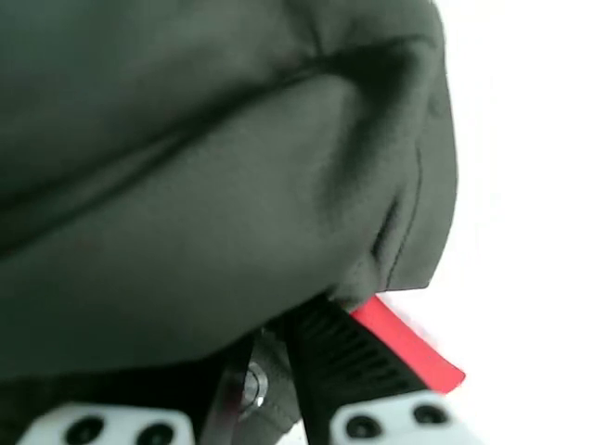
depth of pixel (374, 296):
13 cm
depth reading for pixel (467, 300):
14 cm
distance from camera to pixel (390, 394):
8 cm
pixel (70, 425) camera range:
7 cm
